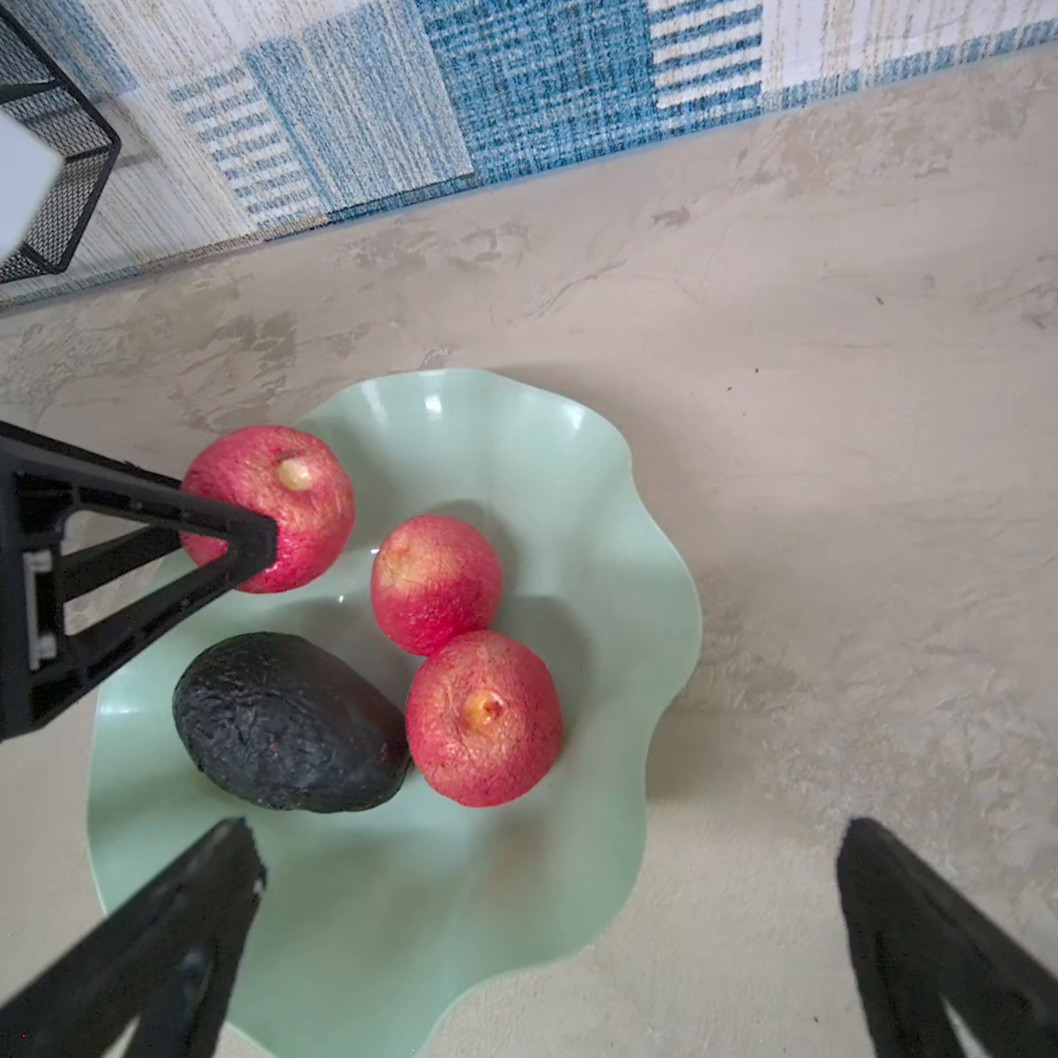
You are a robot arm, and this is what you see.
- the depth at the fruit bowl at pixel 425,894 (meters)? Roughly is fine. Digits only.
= 0.21
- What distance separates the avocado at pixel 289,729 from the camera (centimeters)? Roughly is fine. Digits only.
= 21
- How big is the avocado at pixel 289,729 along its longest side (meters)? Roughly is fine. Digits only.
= 0.09
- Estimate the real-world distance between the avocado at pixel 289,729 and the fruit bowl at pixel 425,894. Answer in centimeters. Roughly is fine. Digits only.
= 7
